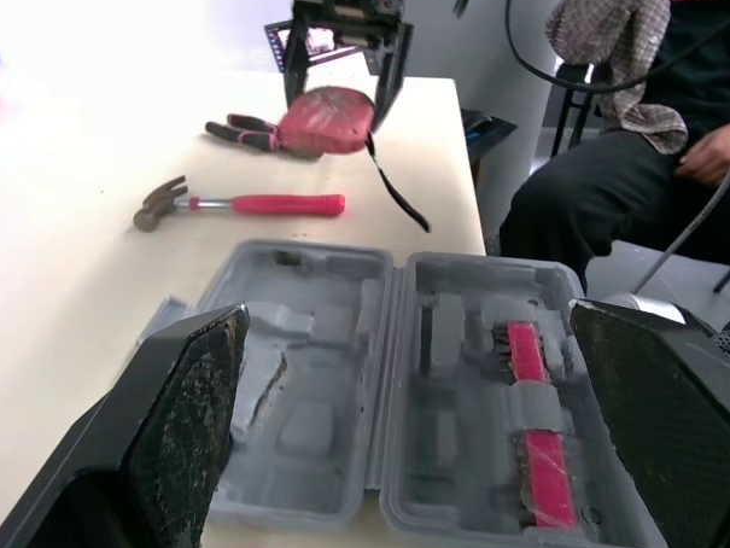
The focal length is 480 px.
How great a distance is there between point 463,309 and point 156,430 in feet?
0.847

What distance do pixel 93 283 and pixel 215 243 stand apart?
0.298 feet

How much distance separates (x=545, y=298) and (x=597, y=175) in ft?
2.083

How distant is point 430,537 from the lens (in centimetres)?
19.0

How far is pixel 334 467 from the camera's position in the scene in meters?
0.224

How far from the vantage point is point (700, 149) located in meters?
0.873

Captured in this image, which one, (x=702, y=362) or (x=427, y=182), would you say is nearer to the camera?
(x=702, y=362)

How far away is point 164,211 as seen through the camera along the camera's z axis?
41.1 centimetres

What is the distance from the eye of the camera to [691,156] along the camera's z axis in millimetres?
882

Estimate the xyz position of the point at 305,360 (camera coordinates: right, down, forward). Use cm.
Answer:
(-3.4, 5.0, 27.7)

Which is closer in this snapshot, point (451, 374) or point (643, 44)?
point (451, 374)

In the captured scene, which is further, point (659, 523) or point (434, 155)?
point (434, 155)

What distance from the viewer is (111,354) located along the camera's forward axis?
0.291m

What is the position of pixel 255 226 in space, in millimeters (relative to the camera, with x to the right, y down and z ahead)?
(-91, -40, 400)

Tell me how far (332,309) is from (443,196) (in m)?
0.185

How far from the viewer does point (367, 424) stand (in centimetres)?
23.4

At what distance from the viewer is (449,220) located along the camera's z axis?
40.6cm
